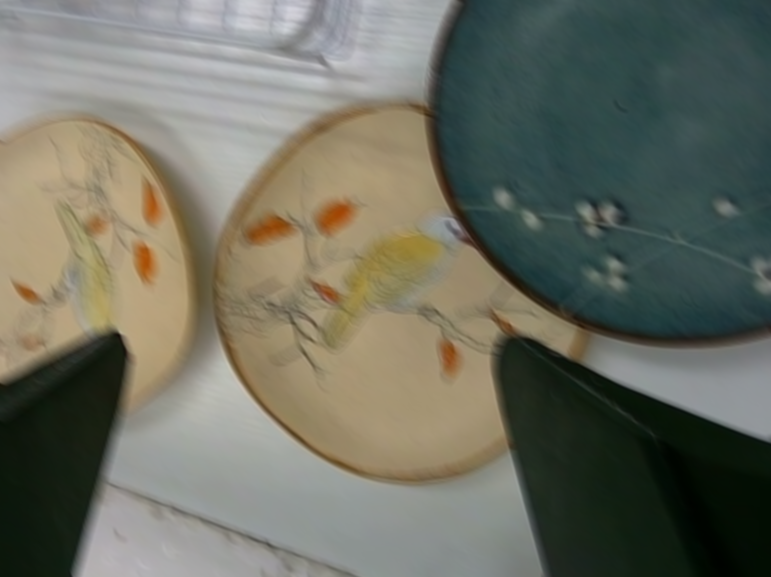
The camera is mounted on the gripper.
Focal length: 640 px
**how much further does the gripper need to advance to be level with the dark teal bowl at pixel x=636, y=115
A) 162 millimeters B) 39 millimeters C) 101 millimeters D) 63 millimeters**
A)

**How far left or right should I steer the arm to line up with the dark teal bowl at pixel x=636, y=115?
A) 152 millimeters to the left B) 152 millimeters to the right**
B)

